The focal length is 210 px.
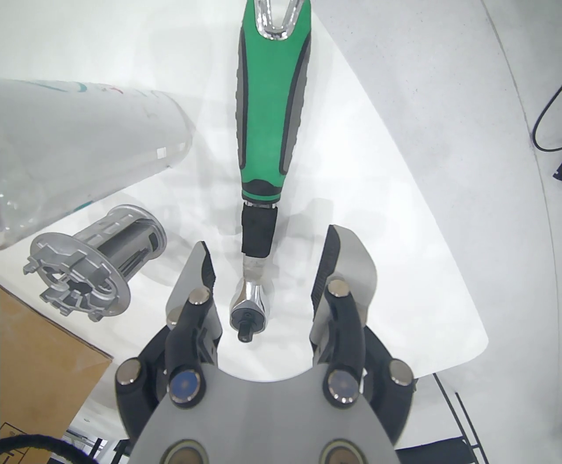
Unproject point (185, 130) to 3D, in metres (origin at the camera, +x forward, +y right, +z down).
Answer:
(0.107, -0.044, -0.052)

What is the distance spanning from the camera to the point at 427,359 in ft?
0.652

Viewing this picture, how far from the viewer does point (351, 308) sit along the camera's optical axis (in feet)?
0.254

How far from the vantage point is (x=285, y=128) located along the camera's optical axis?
8.7 centimetres

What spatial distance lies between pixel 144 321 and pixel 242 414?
0.689 feet

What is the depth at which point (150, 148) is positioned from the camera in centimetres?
8.2

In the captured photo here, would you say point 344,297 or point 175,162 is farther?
point 175,162

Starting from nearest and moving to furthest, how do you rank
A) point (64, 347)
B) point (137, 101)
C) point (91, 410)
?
point (137, 101)
point (64, 347)
point (91, 410)

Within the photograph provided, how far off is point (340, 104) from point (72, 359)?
0.366 metres

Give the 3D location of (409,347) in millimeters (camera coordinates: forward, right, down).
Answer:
(190, 128, 107)

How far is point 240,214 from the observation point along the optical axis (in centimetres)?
13.7

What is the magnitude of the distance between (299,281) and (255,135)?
11.1 centimetres

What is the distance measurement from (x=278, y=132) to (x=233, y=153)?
0.039 metres

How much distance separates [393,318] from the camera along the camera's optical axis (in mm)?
172

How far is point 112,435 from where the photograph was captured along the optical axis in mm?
538

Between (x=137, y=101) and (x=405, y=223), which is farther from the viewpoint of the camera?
(x=405, y=223)

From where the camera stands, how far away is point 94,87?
65 mm

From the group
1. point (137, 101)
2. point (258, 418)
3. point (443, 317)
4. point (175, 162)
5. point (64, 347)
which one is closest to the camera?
point (258, 418)

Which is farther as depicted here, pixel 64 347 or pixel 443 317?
pixel 64 347

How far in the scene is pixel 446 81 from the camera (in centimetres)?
54.0

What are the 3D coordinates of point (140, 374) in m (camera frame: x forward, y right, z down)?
(0.066, -0.042, 0.045)

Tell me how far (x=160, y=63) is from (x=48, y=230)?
16.3 centimetres

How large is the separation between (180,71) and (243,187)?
6.5 cm
